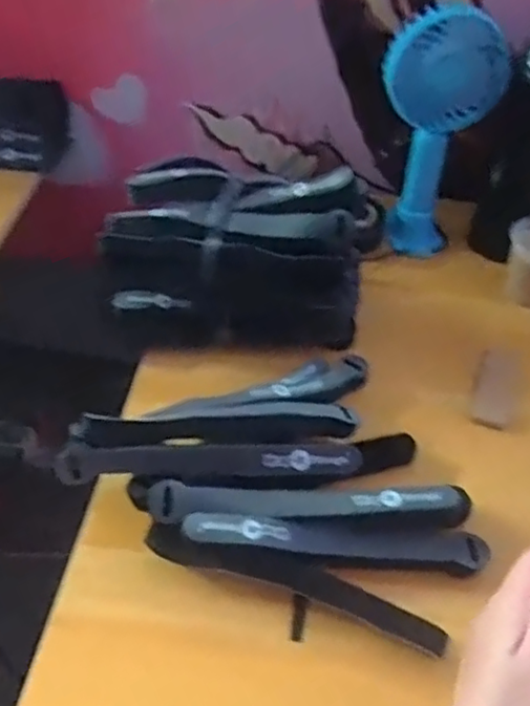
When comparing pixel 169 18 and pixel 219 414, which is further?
pixel 169 18

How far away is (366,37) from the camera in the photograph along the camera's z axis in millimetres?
750

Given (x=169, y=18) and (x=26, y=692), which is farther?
(x=169, y=18)

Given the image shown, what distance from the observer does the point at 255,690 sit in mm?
406

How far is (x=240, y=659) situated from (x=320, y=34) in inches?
25.53

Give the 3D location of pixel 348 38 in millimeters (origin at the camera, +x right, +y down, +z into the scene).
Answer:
(92, -345, 758)

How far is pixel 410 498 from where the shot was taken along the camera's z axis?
1.469ft

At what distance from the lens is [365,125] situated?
0.808m

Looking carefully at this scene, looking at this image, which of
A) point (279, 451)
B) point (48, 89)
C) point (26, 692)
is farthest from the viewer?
point (48, 89)

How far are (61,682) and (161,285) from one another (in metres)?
0.329

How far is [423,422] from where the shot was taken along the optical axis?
54.7 centimetres

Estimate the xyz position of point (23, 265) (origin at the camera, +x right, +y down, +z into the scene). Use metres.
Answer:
(-0.440, -0.159, 1.242)

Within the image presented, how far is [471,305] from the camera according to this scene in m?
0.658

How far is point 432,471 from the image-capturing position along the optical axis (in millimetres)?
511

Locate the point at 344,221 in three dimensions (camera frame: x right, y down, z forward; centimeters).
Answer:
(6.4, -10.5, 55.0)

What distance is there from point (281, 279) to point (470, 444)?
198mm

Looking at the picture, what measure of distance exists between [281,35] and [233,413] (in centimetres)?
49.8

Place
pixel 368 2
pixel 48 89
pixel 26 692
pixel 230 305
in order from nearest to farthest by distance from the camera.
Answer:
pixel 26 692, pixel 230 305, pixel 368 2, pixel 48 89

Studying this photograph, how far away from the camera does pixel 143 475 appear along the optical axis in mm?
460

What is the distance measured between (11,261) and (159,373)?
29.80 inches

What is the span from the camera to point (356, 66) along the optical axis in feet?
2.533

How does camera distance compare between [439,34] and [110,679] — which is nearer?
[110,679]

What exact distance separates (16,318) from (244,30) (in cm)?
70.7
